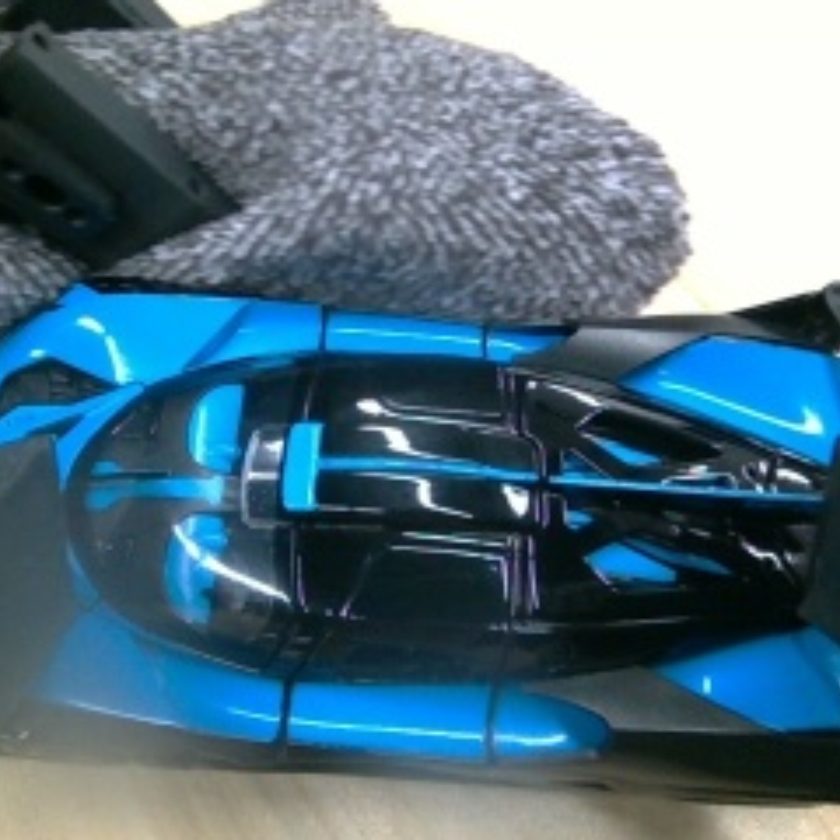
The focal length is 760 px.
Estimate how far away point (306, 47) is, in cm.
11.4
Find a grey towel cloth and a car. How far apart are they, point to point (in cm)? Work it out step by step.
Grey towel cloth: pixel (446, 194), depth ≈ 10.8 cm
Car: pixel (442, 533), depth ≈ 8.9 cm
Gap in the image plane ≈ 4.6 cm
Depth gap = 10.8 − 8.9 = 1.9 cm
Straight-line distance = √(gap in the image plane² + depth gap²) = √(4.6² + 1.9²) = 5.0 cm
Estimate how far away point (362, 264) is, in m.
0.110
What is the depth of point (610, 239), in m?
0.112
